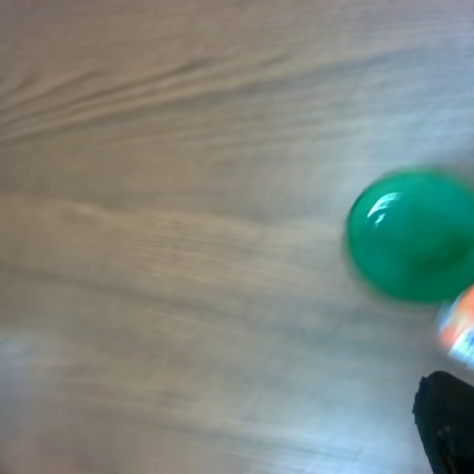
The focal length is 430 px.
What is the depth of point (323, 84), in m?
0.290
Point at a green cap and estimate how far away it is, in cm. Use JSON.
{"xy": [420, 232], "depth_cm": 20.0}
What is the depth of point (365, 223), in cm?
21.0
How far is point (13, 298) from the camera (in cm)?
46.0
